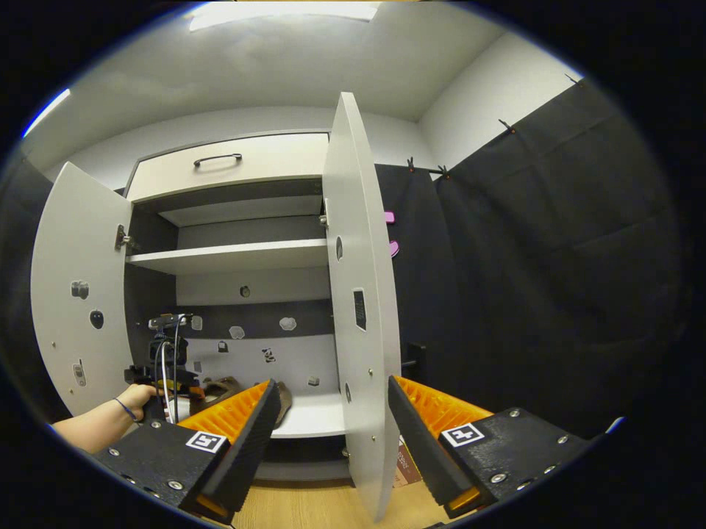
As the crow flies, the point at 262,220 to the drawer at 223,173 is twenty-nine centimetres.
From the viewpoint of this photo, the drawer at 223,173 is forty-six centimetres away.
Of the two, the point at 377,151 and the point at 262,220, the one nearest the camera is the point at 262,220.
